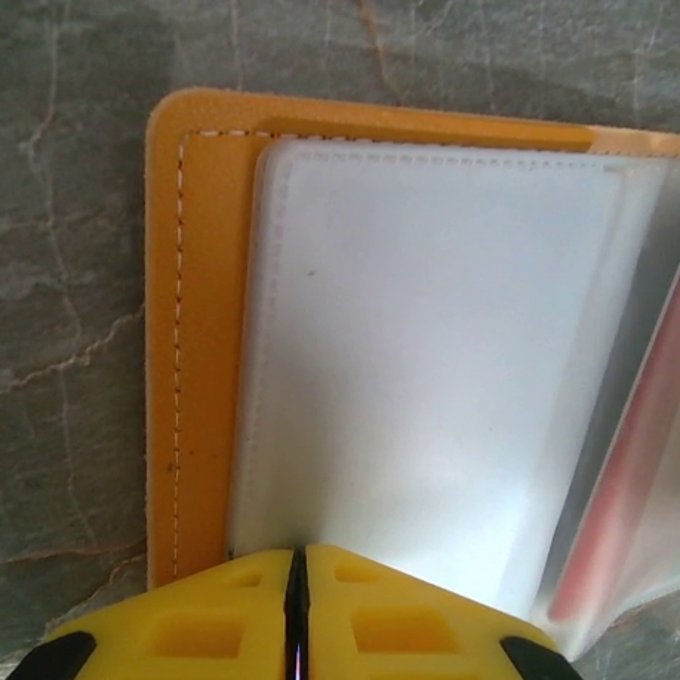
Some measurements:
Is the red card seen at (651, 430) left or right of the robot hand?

I'd say right.

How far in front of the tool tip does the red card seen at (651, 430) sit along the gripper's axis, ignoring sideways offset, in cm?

About 2.2 centimetres.

